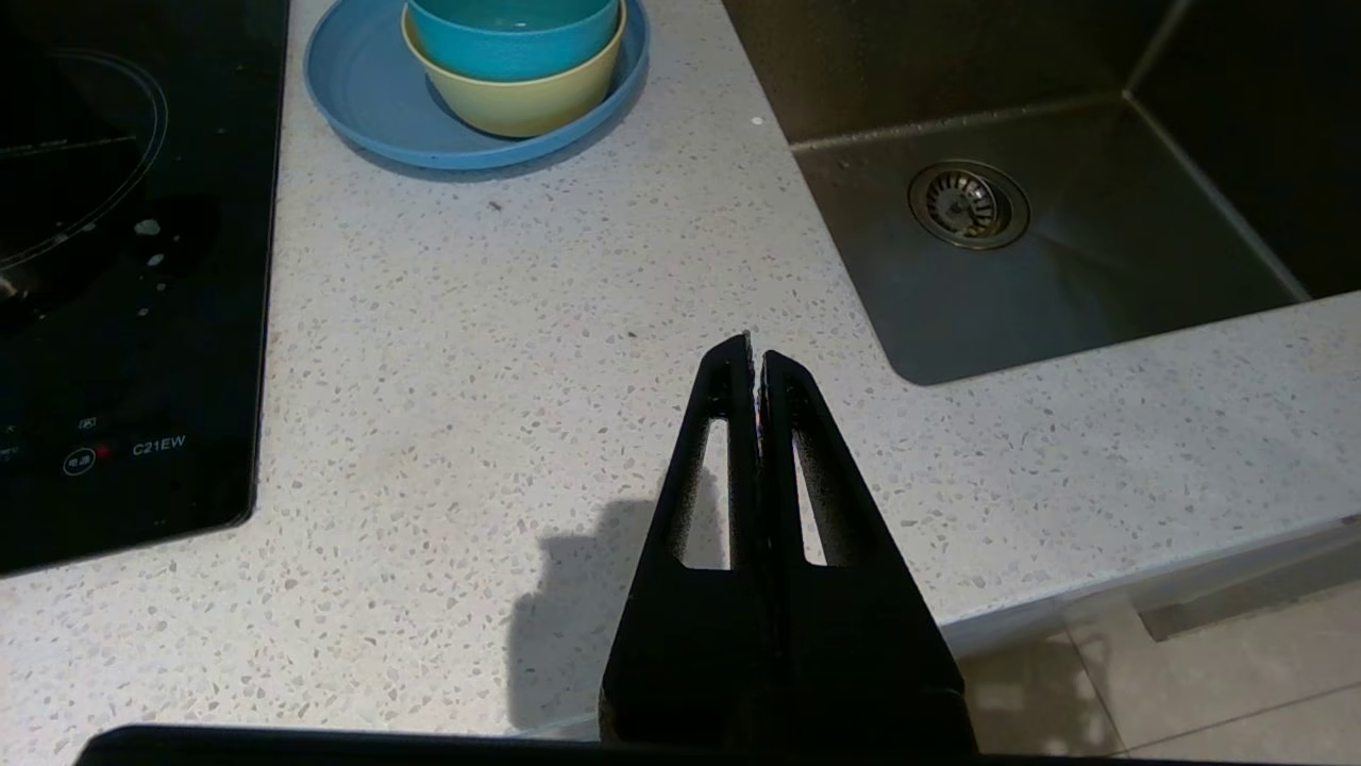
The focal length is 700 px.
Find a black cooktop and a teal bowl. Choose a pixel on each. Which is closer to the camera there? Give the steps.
Black cooktop: pixel (139, 78), depth ~ 42.1 cm
Teal bowl: pixel (503, 40), depth ~ 33.9 cm
Compare the depths: 33.9 < 42.1
Answer: teal bowl
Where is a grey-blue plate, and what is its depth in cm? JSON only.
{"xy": [380, 104], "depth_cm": 41.2}
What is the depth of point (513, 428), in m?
0.312
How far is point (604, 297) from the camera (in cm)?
34.9
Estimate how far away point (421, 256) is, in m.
0.359
